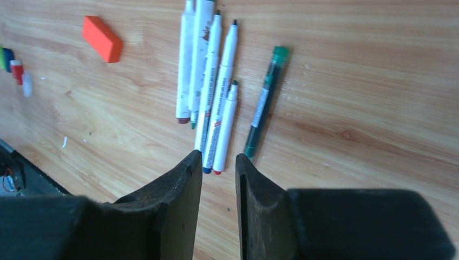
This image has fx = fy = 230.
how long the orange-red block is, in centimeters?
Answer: 5.5
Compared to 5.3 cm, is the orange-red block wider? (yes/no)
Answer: No.
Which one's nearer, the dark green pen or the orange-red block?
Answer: dark green pen
